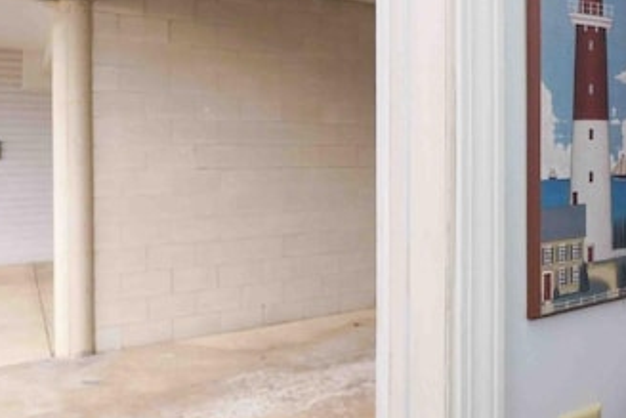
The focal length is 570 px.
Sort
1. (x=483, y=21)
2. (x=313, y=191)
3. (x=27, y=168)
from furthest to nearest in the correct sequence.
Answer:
(x=27, y=168) > (x=313, y=191) > (x=483, y=21)

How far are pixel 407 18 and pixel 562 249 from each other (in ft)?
1.22

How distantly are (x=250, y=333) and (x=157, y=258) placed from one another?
953 millimetres

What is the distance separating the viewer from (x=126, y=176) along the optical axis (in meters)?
3.98

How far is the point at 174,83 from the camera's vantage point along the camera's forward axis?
162 inches

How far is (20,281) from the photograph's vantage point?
5941mm

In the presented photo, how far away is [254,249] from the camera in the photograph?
4.55m

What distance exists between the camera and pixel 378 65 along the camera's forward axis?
0.78 m

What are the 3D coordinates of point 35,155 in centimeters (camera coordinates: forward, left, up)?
(682, 344, 66)

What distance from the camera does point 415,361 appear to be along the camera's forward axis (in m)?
0.74

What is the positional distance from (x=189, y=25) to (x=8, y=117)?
373 cm

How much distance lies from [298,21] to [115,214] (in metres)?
2.15

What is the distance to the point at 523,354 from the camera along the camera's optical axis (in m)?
0.76

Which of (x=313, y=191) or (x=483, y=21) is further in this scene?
(x=313, y=191)

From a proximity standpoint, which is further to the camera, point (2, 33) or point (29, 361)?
point (2, 33)

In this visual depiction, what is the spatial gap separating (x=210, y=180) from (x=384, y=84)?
12.0 ft

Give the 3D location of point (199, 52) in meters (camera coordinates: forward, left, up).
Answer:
(4.21, 0.86, 1.18)

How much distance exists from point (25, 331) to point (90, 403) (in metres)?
1.61

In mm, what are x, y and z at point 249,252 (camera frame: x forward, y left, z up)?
(4522, 521, -351)

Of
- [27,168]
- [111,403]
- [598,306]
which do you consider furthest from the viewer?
[27,168]

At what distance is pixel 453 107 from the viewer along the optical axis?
2.23 ft

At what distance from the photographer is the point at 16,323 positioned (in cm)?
453

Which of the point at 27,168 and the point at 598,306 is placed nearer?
the point at 598,306
